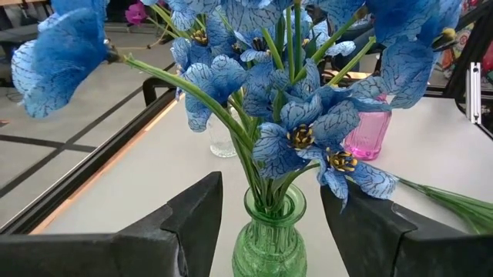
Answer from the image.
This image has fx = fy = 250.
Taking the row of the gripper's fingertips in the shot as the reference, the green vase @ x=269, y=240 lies below it.
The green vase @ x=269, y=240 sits 12 cm from the gripper's fingertips.
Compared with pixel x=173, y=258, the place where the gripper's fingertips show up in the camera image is higher.
